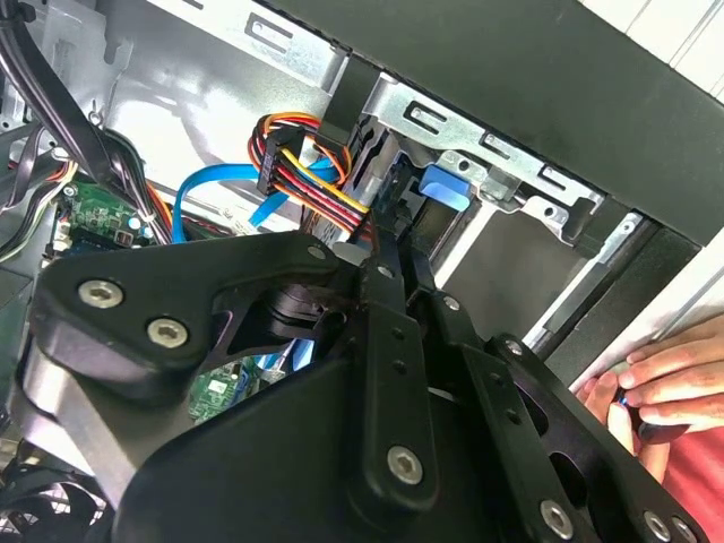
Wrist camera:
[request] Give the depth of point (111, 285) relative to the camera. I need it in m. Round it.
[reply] 0.07 m
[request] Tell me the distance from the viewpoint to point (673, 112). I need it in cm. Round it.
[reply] 13 cm
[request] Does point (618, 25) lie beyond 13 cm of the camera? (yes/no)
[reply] yes
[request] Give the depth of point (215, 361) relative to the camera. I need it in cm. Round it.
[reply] 10 cm
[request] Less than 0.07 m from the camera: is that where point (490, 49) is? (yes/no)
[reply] no
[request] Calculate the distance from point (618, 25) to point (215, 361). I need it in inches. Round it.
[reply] 12 in
